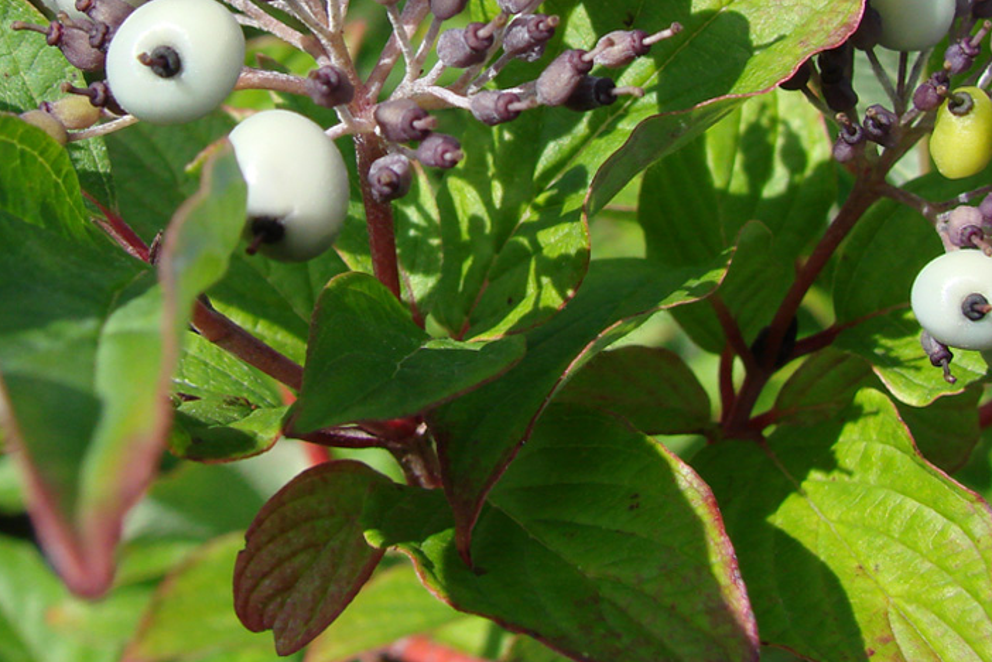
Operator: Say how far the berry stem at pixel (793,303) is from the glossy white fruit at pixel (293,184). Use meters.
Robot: 0.040 meters.
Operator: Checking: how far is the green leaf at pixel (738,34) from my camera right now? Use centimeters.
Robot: 10.2 centimeters.
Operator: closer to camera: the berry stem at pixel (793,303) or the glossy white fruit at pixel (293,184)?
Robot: The glossy white fruit.
